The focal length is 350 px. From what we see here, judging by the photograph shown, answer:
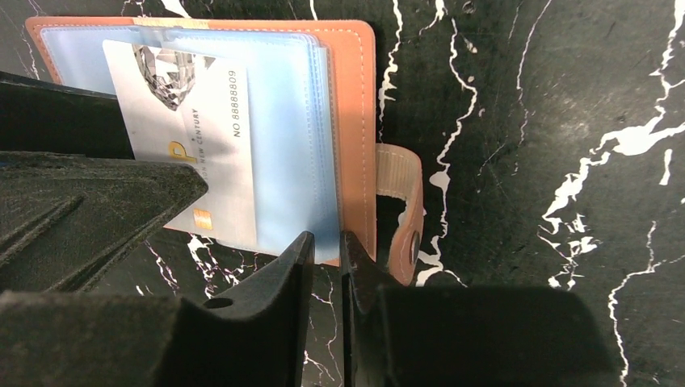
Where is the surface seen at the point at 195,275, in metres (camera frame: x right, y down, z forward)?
(-0.095, 0.050, 0.223)

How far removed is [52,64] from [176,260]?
0.12 m

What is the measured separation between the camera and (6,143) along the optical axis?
124 millimetres

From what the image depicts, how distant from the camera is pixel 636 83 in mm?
91

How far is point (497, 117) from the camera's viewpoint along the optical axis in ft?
0.36

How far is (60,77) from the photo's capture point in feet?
0.50

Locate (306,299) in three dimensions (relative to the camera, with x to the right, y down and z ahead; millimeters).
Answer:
(-12, 34, 116)

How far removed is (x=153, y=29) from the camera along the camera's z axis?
0.413 ft

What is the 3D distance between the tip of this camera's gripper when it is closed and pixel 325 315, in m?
0.07

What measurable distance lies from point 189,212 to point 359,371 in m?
0.13

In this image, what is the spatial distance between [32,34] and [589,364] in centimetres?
21.8

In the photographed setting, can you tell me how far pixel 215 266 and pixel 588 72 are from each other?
0.652 ft

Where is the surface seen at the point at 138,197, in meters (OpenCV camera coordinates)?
(-0.064, 0.000, 0.109)

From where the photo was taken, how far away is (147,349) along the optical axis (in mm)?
31

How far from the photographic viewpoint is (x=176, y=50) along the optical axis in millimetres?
119

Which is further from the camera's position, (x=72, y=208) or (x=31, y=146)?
(x=31, y=146)

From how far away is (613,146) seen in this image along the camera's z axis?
3.97 inches

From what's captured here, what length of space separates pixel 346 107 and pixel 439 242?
65 millimetres

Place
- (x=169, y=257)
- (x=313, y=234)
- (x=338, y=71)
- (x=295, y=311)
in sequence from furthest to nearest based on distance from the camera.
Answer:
(x=169, y=257), (x=313, y=234), (x=338, y=71), (x=295, y=311)

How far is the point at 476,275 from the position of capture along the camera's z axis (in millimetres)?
143

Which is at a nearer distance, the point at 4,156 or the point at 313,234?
the point at 4,156

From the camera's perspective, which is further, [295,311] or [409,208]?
[409,208]

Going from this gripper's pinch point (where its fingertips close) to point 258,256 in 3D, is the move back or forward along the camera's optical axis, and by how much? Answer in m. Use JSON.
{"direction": "forward", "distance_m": 0.040}

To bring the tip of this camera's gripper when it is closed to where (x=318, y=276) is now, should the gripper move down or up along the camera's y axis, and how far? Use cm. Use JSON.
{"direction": "down", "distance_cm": 2.3}

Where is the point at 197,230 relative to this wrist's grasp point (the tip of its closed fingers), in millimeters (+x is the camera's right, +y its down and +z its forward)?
(-62, -1, 18)

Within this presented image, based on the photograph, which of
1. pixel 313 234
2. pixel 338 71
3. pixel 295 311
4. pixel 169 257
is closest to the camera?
pixel 295 311

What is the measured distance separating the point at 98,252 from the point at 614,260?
17.0 centimetres
